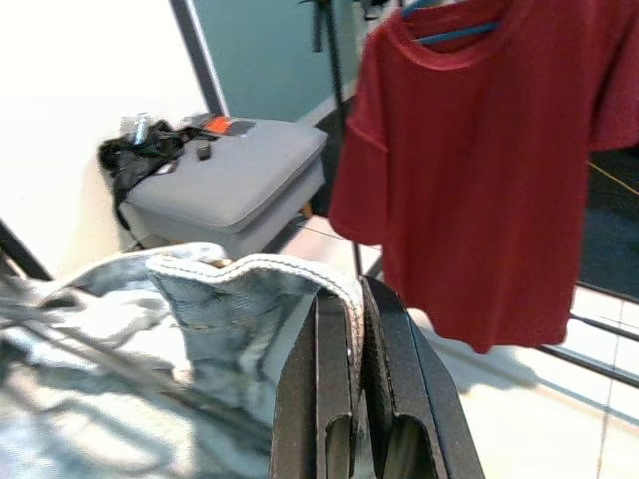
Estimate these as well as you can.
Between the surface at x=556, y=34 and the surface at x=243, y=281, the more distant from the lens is the surface at x=556, y=34.
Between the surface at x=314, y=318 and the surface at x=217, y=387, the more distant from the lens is the surface at x=217, y=387.
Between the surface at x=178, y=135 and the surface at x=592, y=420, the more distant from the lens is the surface at x=178, y=135.
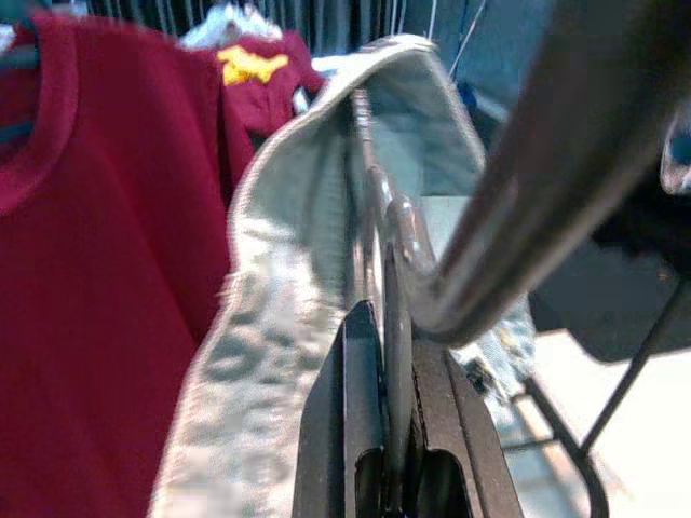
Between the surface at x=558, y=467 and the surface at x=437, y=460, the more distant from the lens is the surface at x=558, y=467.
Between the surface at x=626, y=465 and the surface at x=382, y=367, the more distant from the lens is the surface at x=626, y=465.
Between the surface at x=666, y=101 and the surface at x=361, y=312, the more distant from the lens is the surface at x=361, y=312.
